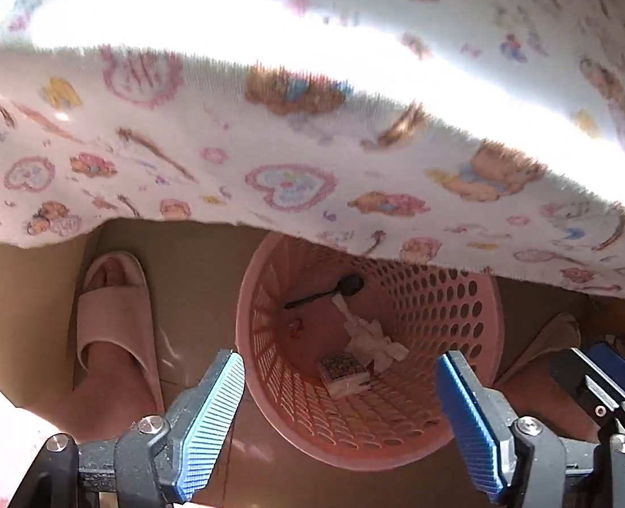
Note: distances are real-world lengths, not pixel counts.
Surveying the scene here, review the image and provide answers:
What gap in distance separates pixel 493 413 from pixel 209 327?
429 millimetres

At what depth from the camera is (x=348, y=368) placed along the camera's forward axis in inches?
16.63

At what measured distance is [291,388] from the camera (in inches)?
14.20

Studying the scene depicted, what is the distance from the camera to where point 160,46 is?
0.218 ft

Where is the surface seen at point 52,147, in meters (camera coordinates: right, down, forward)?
(-0.140, -0.057, 0.142)

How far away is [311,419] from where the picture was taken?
305mm

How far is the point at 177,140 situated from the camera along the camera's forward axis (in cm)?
9.9

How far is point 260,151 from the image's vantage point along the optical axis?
10.2 cm

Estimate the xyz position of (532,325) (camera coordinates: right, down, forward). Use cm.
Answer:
(39.5, 12.7, 53.2)

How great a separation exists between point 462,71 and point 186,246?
0.448 metres

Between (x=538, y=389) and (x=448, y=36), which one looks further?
(x=538, y=389)

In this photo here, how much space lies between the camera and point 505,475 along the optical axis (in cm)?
5.8

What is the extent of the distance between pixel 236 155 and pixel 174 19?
48mm

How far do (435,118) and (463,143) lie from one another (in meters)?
0.010

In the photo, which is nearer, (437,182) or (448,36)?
(448,36)

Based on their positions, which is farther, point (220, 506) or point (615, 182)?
point (220, 506)

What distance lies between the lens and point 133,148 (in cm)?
10.8

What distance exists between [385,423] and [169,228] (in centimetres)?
37.7

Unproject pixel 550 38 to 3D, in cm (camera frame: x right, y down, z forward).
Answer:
(8.9, -8.5, 9.2)

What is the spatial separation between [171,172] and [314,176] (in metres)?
0.056

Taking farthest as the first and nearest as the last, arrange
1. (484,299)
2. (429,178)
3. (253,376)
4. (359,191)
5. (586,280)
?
(484,299), (253,376), (586,280), (359,191), (429,178)

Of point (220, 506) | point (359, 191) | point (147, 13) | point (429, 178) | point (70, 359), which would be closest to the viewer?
point (147, 13)

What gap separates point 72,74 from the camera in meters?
0.070
